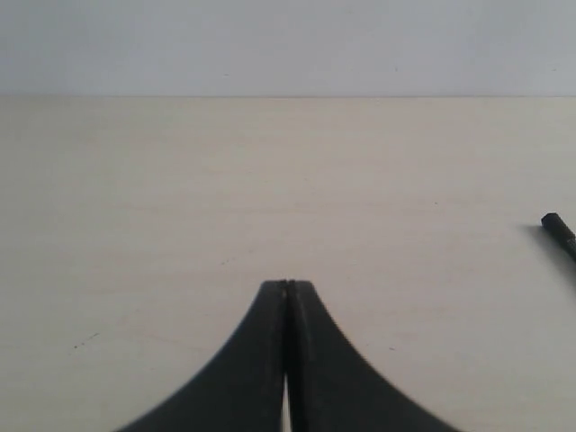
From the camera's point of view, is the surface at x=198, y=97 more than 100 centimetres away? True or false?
false

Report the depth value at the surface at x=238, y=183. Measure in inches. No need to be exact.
The surface at x=238, y=183 sits about 19 inches away.

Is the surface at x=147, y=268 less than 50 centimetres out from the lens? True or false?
true

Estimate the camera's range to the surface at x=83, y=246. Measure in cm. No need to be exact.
Estimated at 39 centimetres.

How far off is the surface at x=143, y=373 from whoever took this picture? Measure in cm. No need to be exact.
It's about 29 centimetres away.

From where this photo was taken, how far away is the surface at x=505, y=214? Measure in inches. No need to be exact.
About 17 inches.

